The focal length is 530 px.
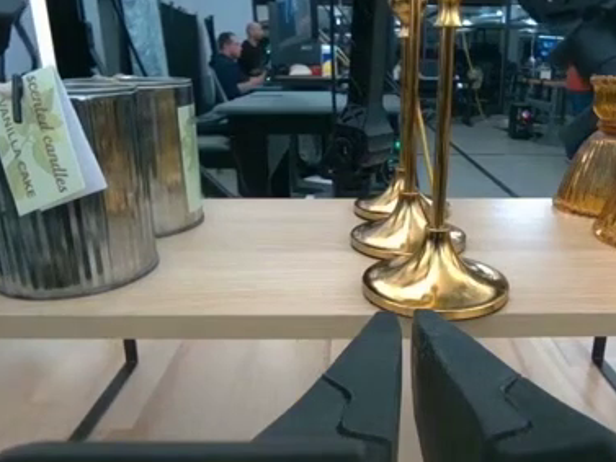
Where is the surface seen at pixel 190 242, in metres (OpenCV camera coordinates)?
(-0.068, 0.007, 0.321)

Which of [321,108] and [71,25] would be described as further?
[321,108]

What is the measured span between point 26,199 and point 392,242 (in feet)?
0.568

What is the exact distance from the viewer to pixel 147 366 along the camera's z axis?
0.465 m

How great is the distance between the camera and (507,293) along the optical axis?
0.759ft

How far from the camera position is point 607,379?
1.348 feet

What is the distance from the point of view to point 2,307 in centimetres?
24.4

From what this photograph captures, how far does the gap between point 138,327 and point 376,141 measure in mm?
519

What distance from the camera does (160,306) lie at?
0.240 metres

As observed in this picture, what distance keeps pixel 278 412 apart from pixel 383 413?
353mm

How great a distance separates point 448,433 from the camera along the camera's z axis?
0.074 metres

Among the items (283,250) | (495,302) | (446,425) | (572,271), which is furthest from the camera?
(283,250)

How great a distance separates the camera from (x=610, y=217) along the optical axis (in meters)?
0.302

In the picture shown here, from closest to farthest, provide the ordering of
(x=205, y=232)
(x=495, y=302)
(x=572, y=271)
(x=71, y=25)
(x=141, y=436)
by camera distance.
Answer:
(x=495, y=302), (x=572, y=271), (x=205, y=232), (x=141, y=436), (x=71, y=25)

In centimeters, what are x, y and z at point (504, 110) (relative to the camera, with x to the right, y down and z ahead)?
(215.4, -132.6, 566.1)

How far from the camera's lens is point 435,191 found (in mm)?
233

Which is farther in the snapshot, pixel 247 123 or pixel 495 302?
pixel 247 123

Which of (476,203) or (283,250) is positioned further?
(476,203)

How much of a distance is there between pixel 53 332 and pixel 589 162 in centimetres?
33.8

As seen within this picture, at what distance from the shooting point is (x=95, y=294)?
0.830 feet

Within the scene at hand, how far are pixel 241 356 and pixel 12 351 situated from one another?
0.210 metres

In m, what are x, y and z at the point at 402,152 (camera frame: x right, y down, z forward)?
(0.055, -0.045, 0.300)
